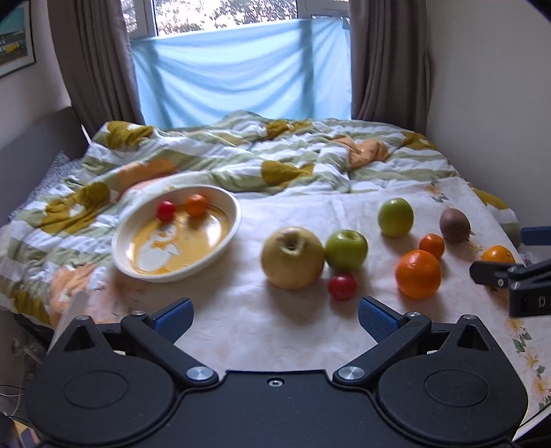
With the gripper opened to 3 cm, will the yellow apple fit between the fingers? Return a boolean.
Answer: false
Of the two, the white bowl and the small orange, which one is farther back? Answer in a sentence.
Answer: Of the white bowl and the small orange, the one with the larger depth is the small orange.
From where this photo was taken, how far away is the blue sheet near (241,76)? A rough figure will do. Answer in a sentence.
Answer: The estimated depth of the blue sheet from the camera is 124 cm.
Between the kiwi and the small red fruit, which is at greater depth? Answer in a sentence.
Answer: Between the kiwi and the small red fruit, the one lying at greater depth is the small red fruit.
